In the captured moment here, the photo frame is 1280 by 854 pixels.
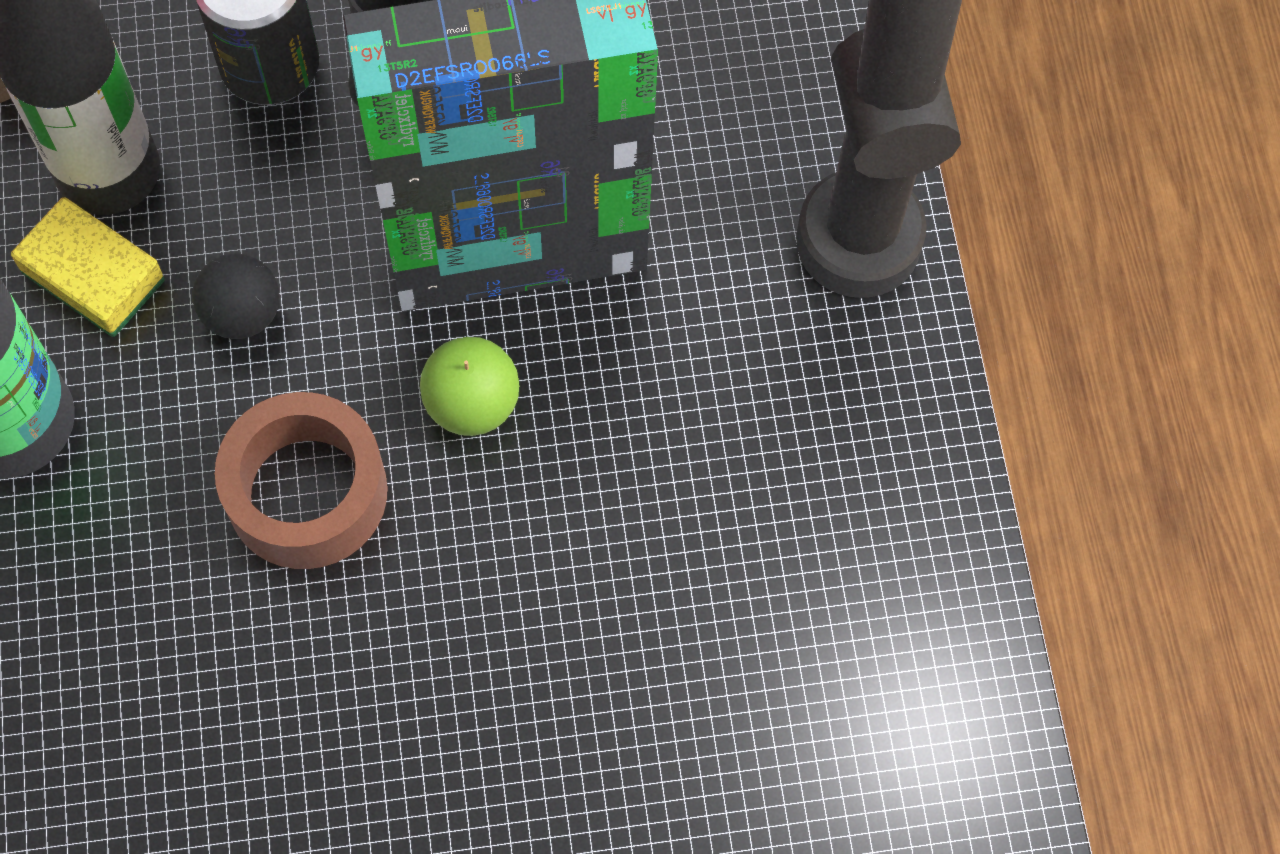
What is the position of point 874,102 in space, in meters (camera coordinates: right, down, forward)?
(0.143, -0.198, 1.263)

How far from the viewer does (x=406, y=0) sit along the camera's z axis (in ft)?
4.988

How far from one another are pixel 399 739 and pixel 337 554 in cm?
13.0

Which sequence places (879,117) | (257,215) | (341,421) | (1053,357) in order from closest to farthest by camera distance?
(879,117), (341,421), (257,215), (1053,357)

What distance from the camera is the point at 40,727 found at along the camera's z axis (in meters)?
1.346

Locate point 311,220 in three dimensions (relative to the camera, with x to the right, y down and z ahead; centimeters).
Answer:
(-23.5, -14.8, 148.4)

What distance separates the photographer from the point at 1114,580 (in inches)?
90.93

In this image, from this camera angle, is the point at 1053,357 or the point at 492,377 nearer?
the point at 492,377

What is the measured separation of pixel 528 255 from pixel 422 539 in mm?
206

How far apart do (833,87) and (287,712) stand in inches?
23.72

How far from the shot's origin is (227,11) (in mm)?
1419

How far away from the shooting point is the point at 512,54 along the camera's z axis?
1197mm

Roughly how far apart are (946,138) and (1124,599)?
114.3 centimetres

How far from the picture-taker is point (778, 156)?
4.955 ft

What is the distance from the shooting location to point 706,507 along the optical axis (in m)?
1.410

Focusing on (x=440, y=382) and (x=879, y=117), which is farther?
(x=440, y=382)

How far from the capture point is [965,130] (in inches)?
99.05

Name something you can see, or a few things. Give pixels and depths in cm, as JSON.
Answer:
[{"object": "box", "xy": [507, 141], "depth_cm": 126.6}, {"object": "sponge", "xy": [88, 266], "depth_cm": 143.3}]
